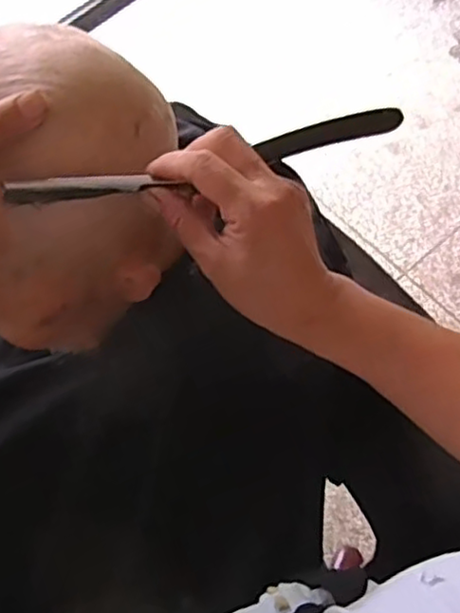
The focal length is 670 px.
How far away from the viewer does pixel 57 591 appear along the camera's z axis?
0.671 meters

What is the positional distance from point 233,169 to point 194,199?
3.3cm

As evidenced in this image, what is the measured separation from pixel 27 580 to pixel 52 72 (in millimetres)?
527

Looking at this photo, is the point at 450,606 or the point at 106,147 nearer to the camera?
the point at 450,606

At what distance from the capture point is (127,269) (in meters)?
0.436

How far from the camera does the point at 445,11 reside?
203.6cm

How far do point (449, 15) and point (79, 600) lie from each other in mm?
1960

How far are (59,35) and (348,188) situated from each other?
140.8cm

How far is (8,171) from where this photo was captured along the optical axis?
352 mm

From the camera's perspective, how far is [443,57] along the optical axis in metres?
1.968

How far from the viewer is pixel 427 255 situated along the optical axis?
164.6 centimetres

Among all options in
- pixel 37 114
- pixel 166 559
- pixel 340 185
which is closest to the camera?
pixel 37 114

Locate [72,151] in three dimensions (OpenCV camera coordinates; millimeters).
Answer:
(-85, -84, 368)

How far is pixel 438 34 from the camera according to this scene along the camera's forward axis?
2.005 m

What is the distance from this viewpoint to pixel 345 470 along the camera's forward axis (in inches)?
27.91

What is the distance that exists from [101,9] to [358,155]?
1163 millimetres

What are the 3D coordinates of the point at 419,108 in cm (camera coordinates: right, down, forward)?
(52.6, -54.7, 188.8)

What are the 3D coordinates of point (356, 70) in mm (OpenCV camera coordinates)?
(367, -683, 1982)

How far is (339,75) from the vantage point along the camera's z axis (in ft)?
6.516

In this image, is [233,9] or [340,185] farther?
[233,9]

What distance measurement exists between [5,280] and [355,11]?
1960 millimetres

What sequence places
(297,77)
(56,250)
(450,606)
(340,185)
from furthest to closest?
1. (297,77)
2. (340,185)
3. (56,250)
4. (450,606)

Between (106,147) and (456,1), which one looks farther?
(456,1)
